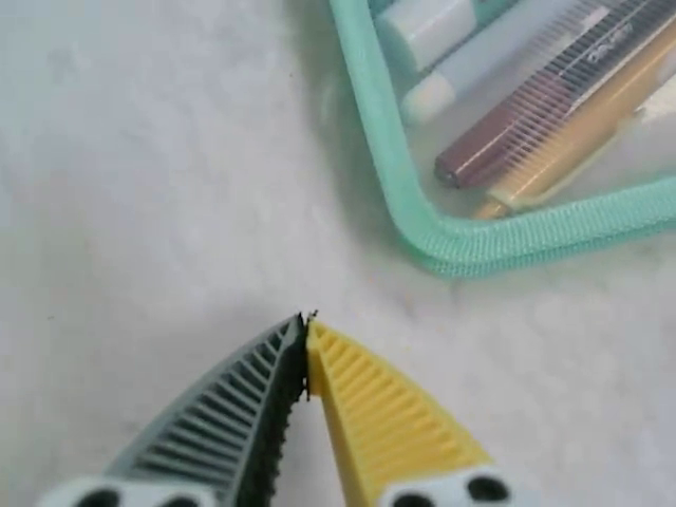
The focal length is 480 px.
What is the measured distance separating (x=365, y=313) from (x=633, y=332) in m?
0.076

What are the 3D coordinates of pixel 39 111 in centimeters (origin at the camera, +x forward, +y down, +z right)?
(16.4, -4.8, -10.2)

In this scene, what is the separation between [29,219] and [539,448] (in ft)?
0.575

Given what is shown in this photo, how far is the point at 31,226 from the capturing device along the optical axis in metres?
0.160

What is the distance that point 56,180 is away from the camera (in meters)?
0.160

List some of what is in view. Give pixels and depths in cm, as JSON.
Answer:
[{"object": "yellow pen", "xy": [590, 132], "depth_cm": 13.8}, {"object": "pale marker", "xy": [437, 26], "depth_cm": 14.4}, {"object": "brown pen", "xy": [549, 107], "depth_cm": 14.1}, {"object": "pouch", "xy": [466, 238], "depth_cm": 13.3}]

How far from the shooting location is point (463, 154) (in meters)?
0.140

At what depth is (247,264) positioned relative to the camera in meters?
0.150

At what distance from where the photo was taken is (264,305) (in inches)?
5.85

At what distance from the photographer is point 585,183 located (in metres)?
0.141

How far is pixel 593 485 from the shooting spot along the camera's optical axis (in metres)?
0.133

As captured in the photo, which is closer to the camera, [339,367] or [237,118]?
[339,367]

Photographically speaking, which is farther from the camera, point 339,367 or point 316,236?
point 316,236

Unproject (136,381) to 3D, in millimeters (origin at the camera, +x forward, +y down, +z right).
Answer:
(150, 40, -63)

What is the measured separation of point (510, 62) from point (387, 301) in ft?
0.263

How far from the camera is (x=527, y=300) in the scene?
140mm

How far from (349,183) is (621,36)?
91mm
